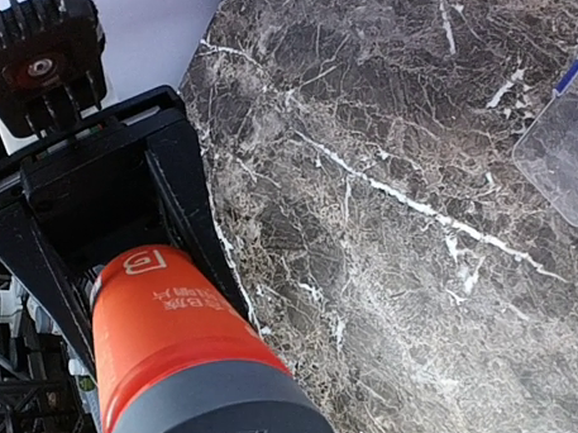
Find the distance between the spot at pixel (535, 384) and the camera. Somewhere near 24.0 cm.
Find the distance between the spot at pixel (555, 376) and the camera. Somewhere near 23.1 cm.
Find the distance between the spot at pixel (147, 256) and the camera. Somewhere near 14.6 cm.
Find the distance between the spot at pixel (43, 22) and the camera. Somewhere near 8.4 cm.
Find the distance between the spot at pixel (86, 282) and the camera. Somewhere near 17.5 cm.
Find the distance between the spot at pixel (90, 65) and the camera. Somewhere near 10.9 cm.
